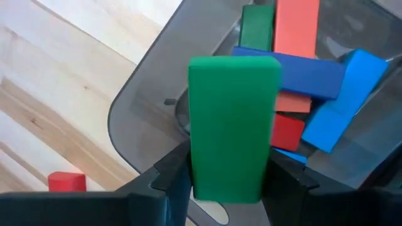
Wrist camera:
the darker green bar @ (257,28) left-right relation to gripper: right
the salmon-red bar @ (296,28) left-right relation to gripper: right
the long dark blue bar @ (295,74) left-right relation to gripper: right
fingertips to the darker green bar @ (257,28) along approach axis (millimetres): 72
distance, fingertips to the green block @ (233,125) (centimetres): 3.3
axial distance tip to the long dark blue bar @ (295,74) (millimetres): 45
